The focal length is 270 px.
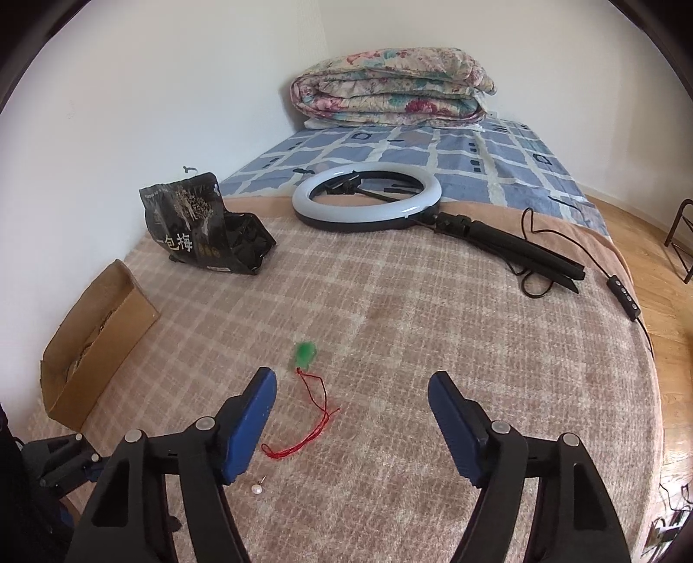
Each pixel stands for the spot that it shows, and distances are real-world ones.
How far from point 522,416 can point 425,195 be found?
31.8cm

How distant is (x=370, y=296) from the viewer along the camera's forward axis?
0.285m

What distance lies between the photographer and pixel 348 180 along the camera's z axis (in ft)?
1.531

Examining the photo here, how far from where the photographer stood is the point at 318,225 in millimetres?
380

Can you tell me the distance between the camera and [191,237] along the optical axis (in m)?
0.337

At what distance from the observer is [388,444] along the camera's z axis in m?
0.183

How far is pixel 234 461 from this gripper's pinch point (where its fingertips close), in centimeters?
7.6

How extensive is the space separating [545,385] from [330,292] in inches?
9.57

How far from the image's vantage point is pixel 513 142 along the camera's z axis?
0.671m

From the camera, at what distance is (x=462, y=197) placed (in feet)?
1.388

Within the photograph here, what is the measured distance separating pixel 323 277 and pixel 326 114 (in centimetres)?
87.4

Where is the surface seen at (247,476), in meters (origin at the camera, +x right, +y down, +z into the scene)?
(-0.084, 0.146, 0.175)

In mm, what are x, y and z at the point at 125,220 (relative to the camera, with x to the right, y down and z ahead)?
(-533, -192, 448)

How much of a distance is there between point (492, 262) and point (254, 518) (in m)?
0.363

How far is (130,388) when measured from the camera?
24.2 cm

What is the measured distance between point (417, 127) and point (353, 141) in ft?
0.891

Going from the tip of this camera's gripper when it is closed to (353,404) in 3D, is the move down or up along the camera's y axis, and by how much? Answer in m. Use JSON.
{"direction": "down", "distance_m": 0.049}

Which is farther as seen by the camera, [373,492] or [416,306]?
[416,306]

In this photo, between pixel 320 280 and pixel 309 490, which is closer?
pixel 309 490

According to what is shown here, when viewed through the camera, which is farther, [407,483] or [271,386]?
[407,483]

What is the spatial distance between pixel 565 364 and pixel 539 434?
79 mm

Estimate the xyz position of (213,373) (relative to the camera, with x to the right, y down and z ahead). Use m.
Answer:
(-0.141, 0.076, 0.246)

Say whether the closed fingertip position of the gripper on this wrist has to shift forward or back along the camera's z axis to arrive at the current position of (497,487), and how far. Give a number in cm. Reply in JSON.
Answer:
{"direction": "back", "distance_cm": 8.3}

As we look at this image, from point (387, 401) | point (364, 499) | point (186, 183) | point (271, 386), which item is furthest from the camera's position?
point (186, 183)

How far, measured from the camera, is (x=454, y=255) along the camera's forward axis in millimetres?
307

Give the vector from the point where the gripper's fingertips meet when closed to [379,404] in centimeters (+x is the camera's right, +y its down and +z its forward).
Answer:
(2.4, 4.9, 7.6)

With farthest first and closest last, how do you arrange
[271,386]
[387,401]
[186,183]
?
1. [186,183]
2. [387,401]
3. [271,386]
